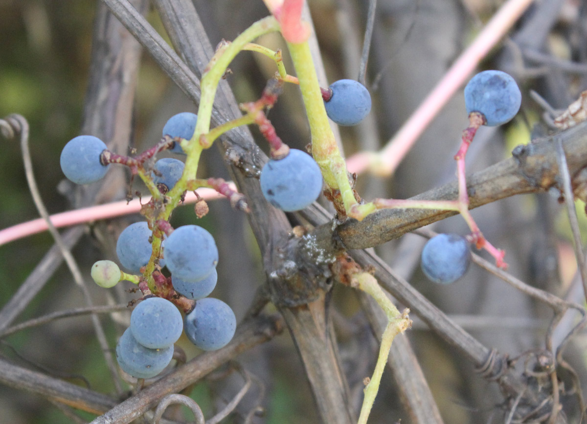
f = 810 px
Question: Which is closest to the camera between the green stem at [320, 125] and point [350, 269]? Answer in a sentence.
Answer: For the green stem at [320, 125] versus point [350, 269], closer to the camera is the green stem at [320, 125].

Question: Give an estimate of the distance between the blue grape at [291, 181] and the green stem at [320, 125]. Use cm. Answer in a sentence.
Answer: The vector from the blue grape at [291, 181] to the green stem at [320, 125] has a length of 1.6 cm.

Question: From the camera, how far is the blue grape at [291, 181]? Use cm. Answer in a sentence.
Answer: The camera depth at the blue grape at [291, 181] is 10.9 cm.

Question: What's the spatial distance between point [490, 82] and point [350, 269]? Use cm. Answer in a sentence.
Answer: Going straight from point [490, 82] to point [350, 269] covers 4.2 cm.

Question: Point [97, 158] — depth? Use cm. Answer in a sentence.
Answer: Point [97, 158] has a depth from the camera of 12.4 cm.

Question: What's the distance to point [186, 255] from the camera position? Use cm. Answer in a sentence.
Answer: The estimated depth of point [186, 255] from the camera is 10.9 cm.

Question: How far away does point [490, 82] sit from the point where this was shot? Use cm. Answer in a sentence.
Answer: Relative to the camera, point [490, 82] sits at a depth of 12.2 cm.

